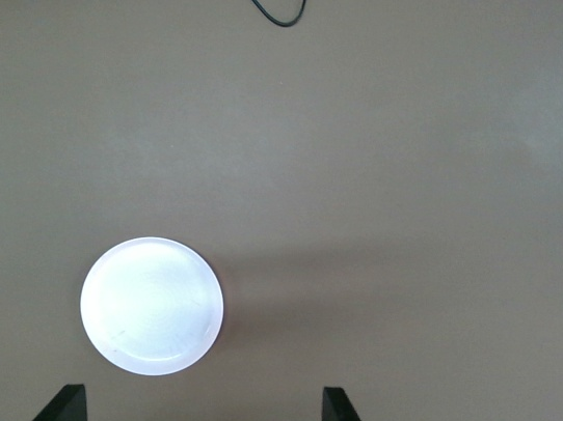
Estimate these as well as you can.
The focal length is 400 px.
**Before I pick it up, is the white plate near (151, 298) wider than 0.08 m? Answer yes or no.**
Yes

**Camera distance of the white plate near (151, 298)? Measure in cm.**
53.7 cm

